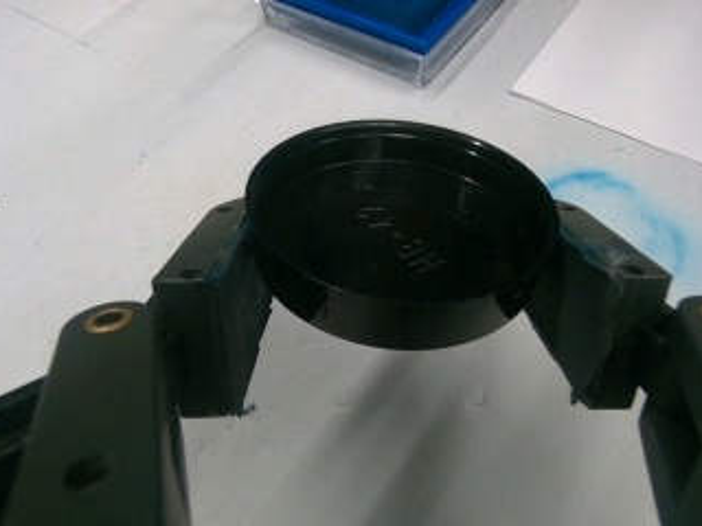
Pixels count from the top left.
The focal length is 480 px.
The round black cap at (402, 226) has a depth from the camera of 3 inches.
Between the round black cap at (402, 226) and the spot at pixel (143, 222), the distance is 5 inches.
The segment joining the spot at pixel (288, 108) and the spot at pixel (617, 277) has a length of 6 inches.
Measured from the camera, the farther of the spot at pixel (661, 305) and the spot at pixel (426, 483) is the spot at pixel (426, 483).
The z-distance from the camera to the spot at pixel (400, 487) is 5 inches.
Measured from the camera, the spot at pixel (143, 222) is 7 inches away.
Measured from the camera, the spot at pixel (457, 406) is 5 inches away.
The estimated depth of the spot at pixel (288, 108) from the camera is 8 inches.
